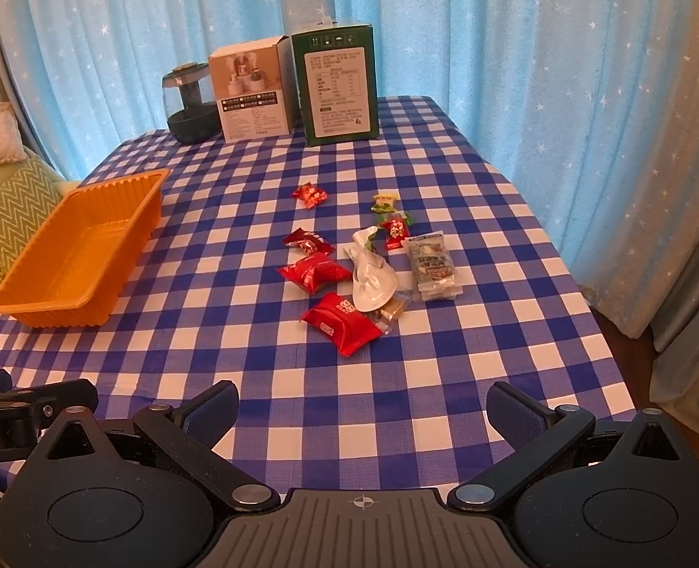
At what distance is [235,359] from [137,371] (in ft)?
0.356

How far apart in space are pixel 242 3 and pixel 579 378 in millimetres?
1052

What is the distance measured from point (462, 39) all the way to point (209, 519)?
3.189 feet

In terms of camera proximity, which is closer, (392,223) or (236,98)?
(392,223)

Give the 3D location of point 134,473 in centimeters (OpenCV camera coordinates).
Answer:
(-4.1, 3.5, 5.6)

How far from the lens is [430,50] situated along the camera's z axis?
0.741 meters

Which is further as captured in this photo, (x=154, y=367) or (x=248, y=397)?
(x=154, y=367)

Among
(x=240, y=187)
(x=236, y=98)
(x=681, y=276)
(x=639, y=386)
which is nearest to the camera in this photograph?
(x=240, y=187)

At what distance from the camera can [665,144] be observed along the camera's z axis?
2.419ft

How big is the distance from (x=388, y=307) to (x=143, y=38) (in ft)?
3.634

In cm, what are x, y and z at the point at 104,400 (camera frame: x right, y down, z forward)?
(-24.2, 11.3, 30.6)

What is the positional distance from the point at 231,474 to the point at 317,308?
0.274m

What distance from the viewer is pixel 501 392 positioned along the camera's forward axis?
4.32 inches

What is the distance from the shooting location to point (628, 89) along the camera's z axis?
66.9cm

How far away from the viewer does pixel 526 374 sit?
0.291 meters

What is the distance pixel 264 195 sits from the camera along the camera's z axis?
0.528 m

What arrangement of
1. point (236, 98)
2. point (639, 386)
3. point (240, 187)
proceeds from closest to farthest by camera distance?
point (240, 187), point (236, 98), point (639, 386)

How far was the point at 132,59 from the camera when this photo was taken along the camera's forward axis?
0.891m

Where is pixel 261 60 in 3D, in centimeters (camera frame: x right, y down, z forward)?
(-16.1, -40.2, 58.7)

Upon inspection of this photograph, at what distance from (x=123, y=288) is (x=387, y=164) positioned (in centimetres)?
40.9

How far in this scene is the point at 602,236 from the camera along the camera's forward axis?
3.349 ft

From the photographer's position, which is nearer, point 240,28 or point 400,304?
point 400,304

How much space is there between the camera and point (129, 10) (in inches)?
29.94
